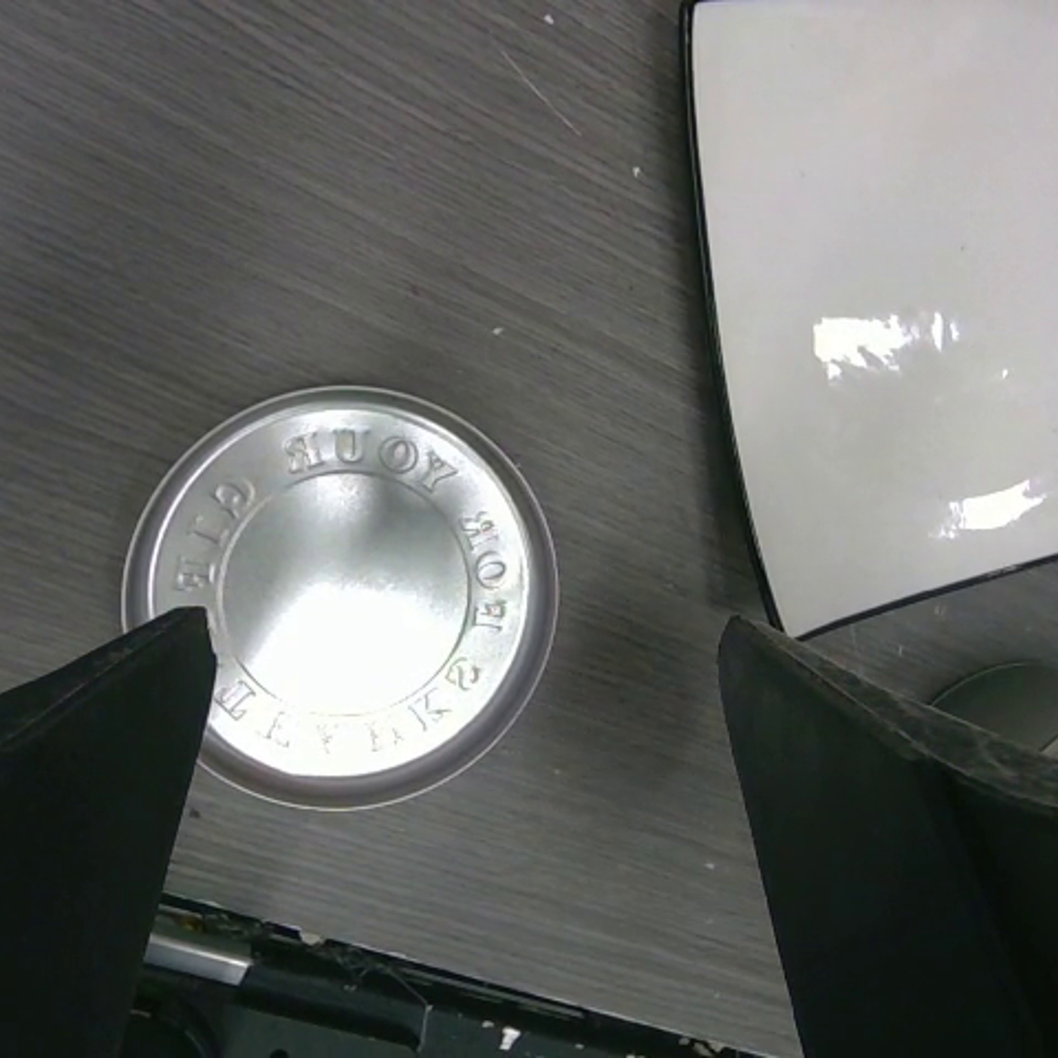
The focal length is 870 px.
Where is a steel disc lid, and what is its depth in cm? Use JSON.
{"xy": [360, 545], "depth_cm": 28.6}
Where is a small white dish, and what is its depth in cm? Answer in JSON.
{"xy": [940, 188], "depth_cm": 30.7}
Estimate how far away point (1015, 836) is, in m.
0.068
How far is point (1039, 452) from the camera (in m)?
0.328
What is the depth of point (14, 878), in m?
0.085
